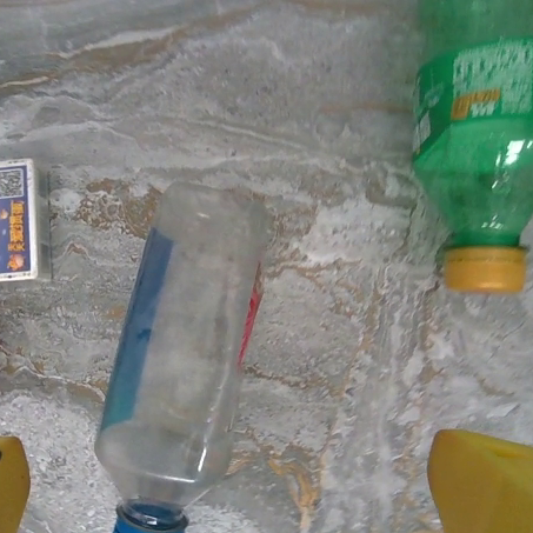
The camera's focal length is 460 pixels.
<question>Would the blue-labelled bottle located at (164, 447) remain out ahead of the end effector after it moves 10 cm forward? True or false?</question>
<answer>False.</answer>
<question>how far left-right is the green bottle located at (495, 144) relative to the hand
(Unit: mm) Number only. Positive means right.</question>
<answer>+102</answer>
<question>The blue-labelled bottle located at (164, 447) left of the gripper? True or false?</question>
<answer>True.</answer>
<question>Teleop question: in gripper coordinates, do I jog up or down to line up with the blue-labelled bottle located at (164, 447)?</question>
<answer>down</answer>
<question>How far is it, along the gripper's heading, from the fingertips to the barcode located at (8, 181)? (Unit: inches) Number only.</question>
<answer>6.1</answer>
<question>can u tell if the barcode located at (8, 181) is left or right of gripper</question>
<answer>left</answer>
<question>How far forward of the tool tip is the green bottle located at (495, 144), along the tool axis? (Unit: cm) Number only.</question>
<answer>10.8</answer>
